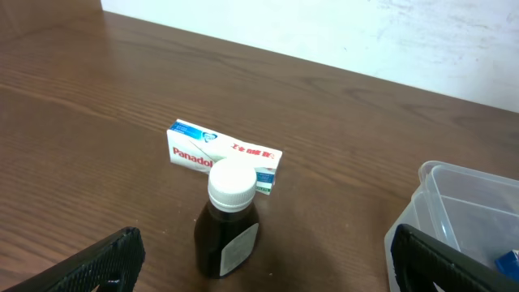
Distance from the jaw tips to the brown bottle along the approach axis (centimetres)? Number only.
6.1
How far sideways must you move the gripper to be aligned with the brown bottle (centimetres)? Number only. Count right as positive.
-2.1
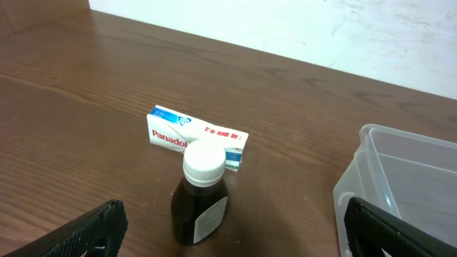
Distance from the jaw tips to the bottle along the approach axis (centimetres)? Number only.
6.1
How far sideways must you move the gripper to be aligned with the bottle (centimetres)? Number only. Use signs: + is right.
-2.1
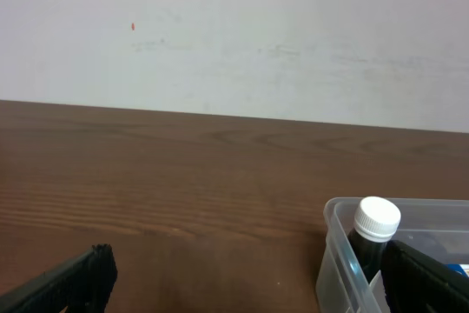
Distance from the jaw tips to the container at (462, 231) along the approach axis (centimetres)? Number only.
14.1
How far sideways must you move the gripper to be aligned with the container at (462, 231) (centimetres)? Number only. Count right as positive.
+21.3
